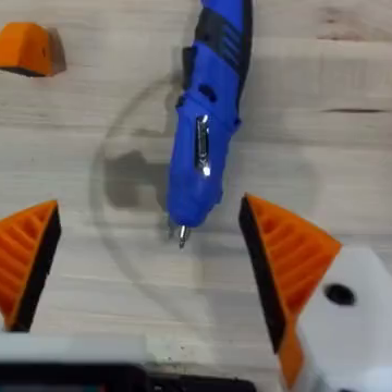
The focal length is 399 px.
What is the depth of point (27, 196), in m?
0.386
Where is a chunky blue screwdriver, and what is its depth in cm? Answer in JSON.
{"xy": [205, 103], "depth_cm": 31.8}
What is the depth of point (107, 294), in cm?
40.1
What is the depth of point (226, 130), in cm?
32.6
